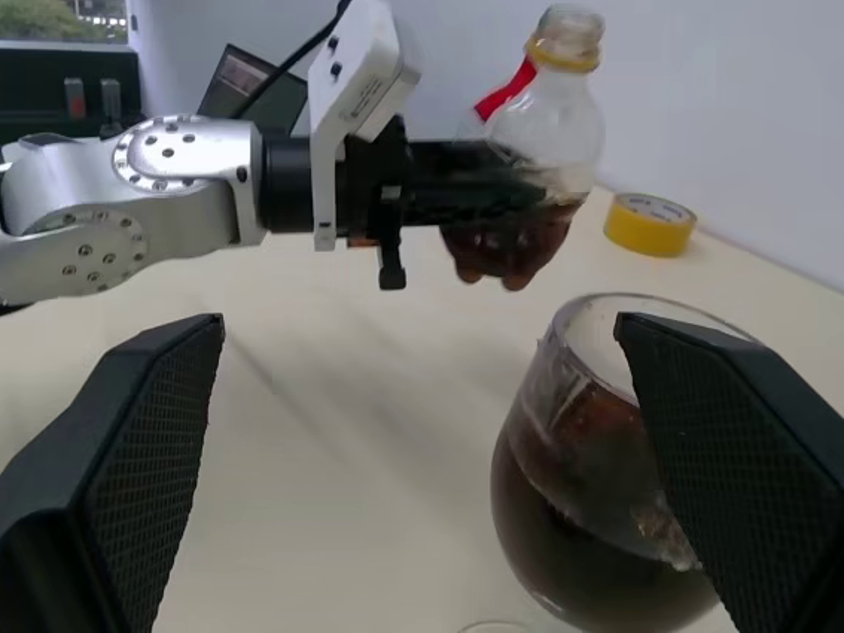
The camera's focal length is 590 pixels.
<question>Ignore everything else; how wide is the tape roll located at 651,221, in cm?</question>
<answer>~8.8cm</answer>
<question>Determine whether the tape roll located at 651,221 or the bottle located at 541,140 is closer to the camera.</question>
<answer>the bottle</answer>
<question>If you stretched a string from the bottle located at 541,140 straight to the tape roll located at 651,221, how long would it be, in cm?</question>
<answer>~42.1cm</answer>
